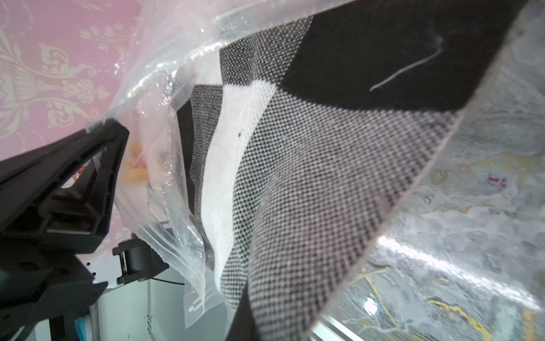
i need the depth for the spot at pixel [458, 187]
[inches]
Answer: In this image, the depth of the spot at pixel [458, 187] is roughly 7.0 inches.
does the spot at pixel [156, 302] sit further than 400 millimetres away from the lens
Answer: yes
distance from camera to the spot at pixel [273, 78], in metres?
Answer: From the lens, the spot at pixel [273, 78] is about 0.093 metres away.
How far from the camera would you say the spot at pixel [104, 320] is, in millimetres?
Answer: From the lens, the spot at pixel [104, 320] is about 716 millimetres away.
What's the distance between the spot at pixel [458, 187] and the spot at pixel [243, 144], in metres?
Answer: Between the spot at pixel [458, 187] and the spot at pixel [243, 144], the distance is 0.188 metres.
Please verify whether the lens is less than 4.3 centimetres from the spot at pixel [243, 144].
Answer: no
